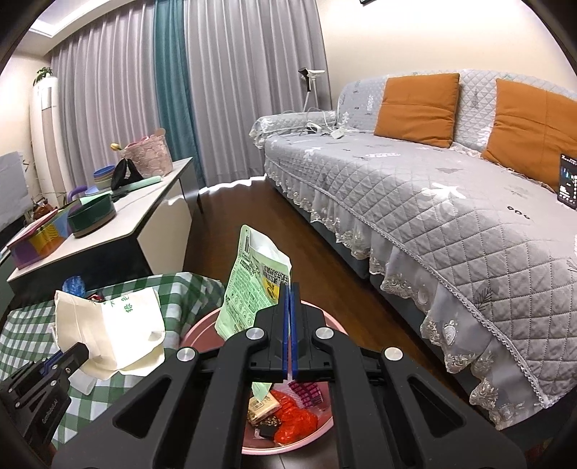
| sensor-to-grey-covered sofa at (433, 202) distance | 32.7 cm |
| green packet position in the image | (252, 285) |
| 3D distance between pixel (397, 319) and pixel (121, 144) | 241.1 cm |
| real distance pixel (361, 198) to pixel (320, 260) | 39.1 cm |
